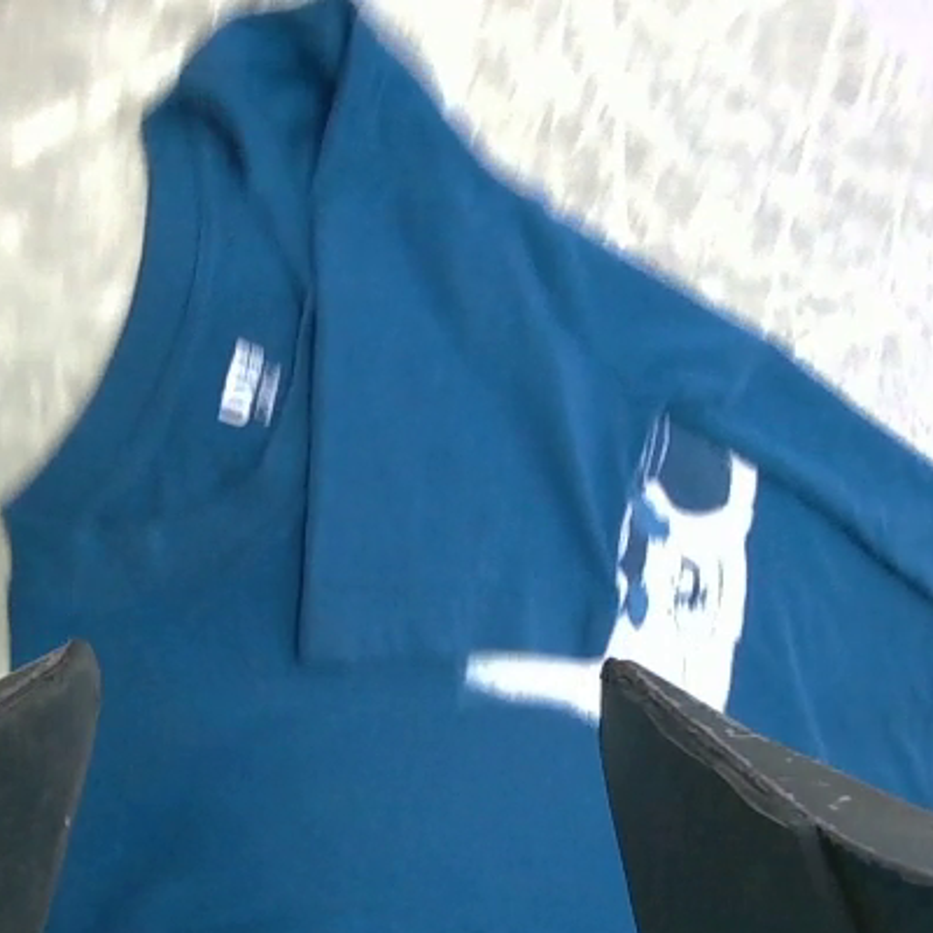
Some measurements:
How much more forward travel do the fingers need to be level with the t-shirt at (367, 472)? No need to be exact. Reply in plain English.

Close to 6 inches.

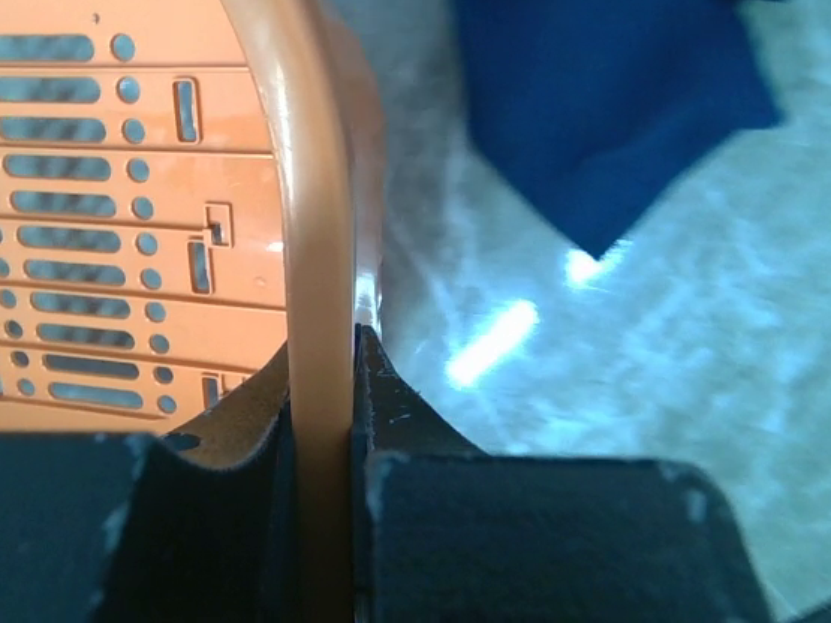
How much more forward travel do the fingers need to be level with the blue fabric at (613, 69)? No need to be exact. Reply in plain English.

Close to 5 inches.

